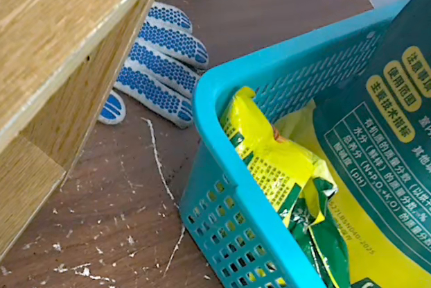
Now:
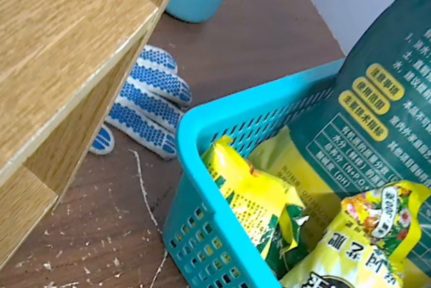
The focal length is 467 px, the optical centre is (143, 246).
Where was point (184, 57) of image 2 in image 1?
[199, 14]
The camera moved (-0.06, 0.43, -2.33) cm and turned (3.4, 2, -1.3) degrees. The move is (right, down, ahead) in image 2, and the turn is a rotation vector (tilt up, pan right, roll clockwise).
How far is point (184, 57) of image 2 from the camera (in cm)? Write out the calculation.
In image 1: (199, 14)
Lens distortion: small, but non-square pixels can throw off triangulation
Depth ≈ 48.5 cm
